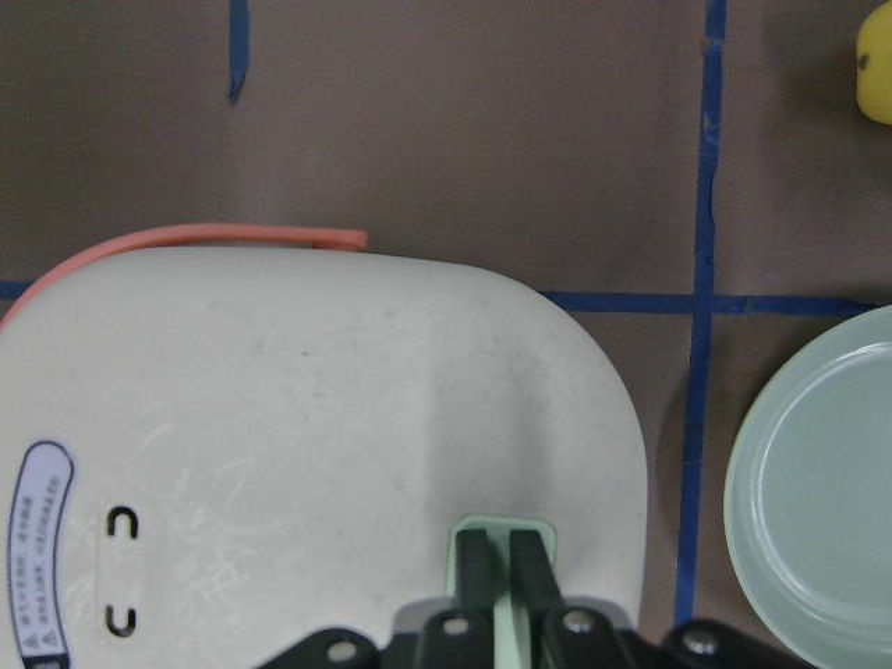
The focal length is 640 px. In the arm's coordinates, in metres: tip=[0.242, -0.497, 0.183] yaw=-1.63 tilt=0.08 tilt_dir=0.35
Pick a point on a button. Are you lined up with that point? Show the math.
Button: at (502, 530)
Where the gripper would land: (483, 435)
Error right in the picture: about 0.000 m
Error up in the picture: about 0.011 m, after correcting for the viewing angle (in raw pixels, the point is below the landing spot)
Picture right, in the arm's axes = (cos(yaw), sin(yaw)) = (cos(-1.63), sin(-1.63)) = (-0.059, -0.998)
Picture up, in the arm's axes = (-sin(yaw), cos(yaw)) = (0.998, -0.059)
Move = error right * picture right + error up * picture up = 0.000 * (-0.059, -0.998) + 0.011 * (0.998, -0.059) = (0.011, -0.001) m
Goal = tip + move = (0.242, -0.497) + (0.011, -0.001) = (0.253, -0.498) m
Distance to move = sqrt(0.011^2 + (-0.001)^2) = 0.011 m
Lined up (within 0.02 m)? 0.011 < 0.02, so yes
